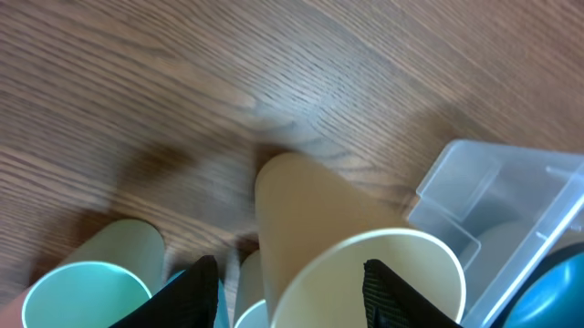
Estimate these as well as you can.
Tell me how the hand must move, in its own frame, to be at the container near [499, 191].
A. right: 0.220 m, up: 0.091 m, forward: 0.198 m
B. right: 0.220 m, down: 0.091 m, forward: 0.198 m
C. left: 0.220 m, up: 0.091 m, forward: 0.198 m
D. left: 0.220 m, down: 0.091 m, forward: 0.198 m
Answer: B
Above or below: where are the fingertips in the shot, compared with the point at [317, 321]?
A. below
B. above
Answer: B
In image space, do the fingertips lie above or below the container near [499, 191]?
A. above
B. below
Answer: B
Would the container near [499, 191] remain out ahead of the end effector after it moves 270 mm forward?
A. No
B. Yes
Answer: A
